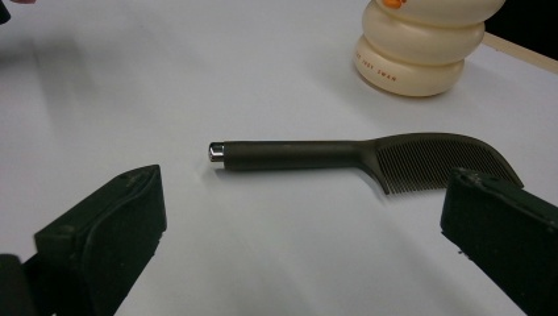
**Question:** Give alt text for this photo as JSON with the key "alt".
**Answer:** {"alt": "A dark comb lying on a white surface between two black gripper fingers, with a cream ringed object behind it"}

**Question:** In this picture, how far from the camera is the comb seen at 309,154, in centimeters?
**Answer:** 19.3

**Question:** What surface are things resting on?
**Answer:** They are resting on a plain white or pale grey surface.

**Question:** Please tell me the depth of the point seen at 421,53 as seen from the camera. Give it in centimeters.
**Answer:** 22.8

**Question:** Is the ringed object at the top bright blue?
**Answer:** No, the ringed object is cream-coloured.

